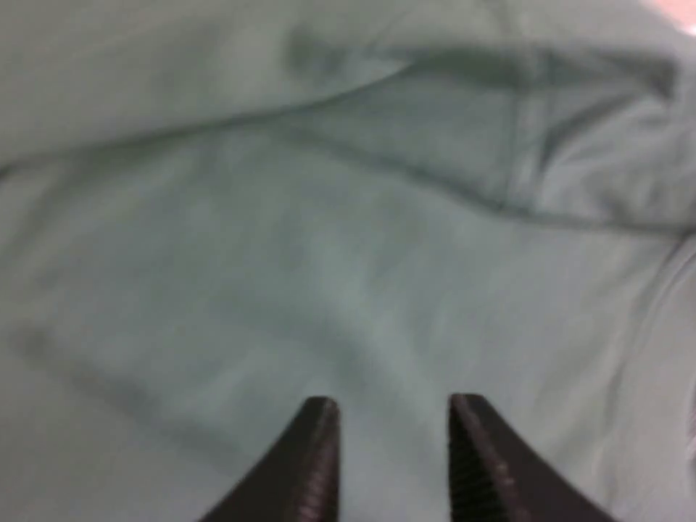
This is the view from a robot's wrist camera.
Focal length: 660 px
* **the green fabric located at [302, 275] range from camera:** 245 millimetres
* **proximity winner point [43, 394] vs point [289, 459]:** point [289, 459]
* **depth to point [647, 26]:** 264 millimetres
* **distance from point [647, 26] to the green fabric located at [302, 275]:** 171 millimetres
* **camera-to-point [361, 283] distance:** 243 millimetres
* **point [365, 87] depth from viewpoint:** 263 millimetres
* **3D distance between point [289, 459] and point [35, 233]:** 198 millimetres
